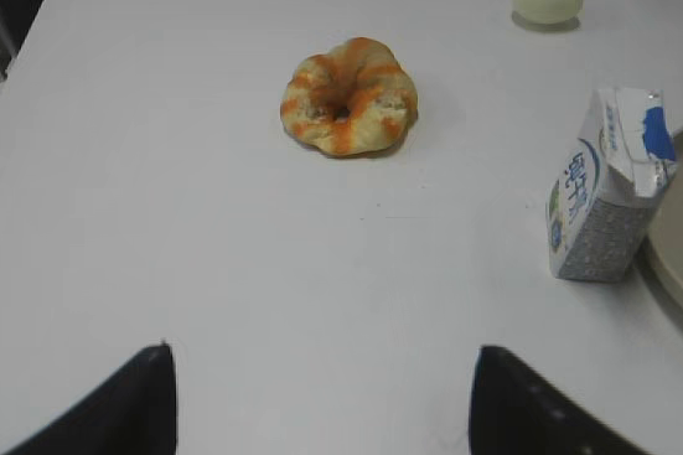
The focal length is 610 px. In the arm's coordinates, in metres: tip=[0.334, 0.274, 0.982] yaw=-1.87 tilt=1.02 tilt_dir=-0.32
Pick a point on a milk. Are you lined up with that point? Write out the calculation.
Milk: pixel (620, 166)
Going straight down, the gripper lands: below the image
Offset right in the image ≈ 0.147 m
Offset up in the image ≈ 0.157 m
Image right, in the arm's axes = (cos(yaw), sin(yaw)) = (cos(-1.87), sin(-1.87)) = (-0.295, -0.956)
Image up, in the arm's axes = (-sin(yaw), cos(yaw)) = (0.956, -0.295)
Move = offset right × image right + offset up × image up = 0.147 × (-0.295, -0.956) + 0.157 × (0.956, -0.295) = (0.107, -0.187) m
Target = tip + move = (0.334, 0.274) + (0.107, -0.187) = (0.441, 0.087) m
Distance to move = √(0.107² + (-0.187)²) = 0.215 m
Lined up (within 0.02 m)? 0.215 ≥ 0.02, so no
